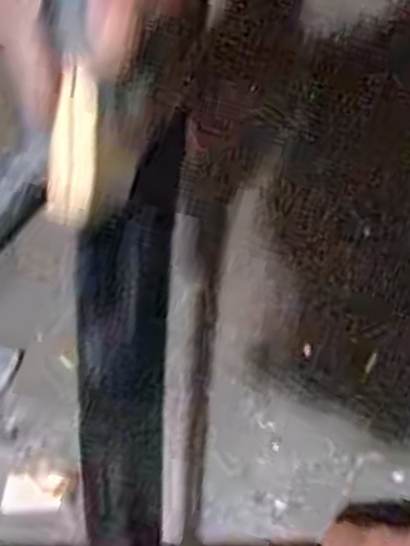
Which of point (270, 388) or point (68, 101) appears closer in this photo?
point (68, 101)

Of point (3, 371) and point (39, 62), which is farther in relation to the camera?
point (3, 371)

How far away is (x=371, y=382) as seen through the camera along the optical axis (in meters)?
0.506

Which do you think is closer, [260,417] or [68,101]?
[68,101]

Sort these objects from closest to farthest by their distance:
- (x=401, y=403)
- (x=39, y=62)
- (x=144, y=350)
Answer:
(x=39, y=62)
(x=144, y=350)
(x=401, y=403)

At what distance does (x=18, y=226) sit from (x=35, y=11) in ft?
0.935

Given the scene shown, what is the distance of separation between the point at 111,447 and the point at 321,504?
18.8 centimetres

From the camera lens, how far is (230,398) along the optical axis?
1.703 ft

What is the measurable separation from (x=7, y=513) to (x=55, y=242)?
173 millimetres

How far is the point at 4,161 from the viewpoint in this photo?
55.8 centimetres

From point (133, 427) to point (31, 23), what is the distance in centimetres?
18.3

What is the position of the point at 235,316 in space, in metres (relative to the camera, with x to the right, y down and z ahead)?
(0.021, 0.028, 0.532)

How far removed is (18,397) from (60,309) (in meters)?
0.062

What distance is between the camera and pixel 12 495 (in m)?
0.508

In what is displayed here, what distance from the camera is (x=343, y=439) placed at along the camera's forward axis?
50.1 cm

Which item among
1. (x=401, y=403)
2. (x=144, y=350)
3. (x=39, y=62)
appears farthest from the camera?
(x=401, y=403)

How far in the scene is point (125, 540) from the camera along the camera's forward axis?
0.366 metres

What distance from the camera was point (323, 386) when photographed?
51.4 centimetres

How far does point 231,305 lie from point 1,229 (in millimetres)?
165

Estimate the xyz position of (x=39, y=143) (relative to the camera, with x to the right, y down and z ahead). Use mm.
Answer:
(-114, -90, 564)

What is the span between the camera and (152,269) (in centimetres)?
37.8

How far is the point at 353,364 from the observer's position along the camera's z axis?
0.513 m

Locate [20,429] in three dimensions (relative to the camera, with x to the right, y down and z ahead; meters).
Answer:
(-0.116, 0.099, 0.528)
